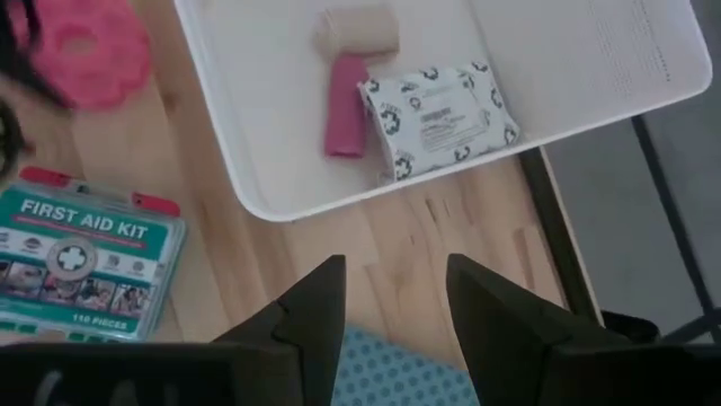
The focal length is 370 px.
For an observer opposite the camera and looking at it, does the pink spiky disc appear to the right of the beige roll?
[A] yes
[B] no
[A]
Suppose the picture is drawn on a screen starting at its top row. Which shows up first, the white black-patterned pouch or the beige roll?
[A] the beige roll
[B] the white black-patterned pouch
[A]
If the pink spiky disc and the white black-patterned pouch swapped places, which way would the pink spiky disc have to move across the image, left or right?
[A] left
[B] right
[B]
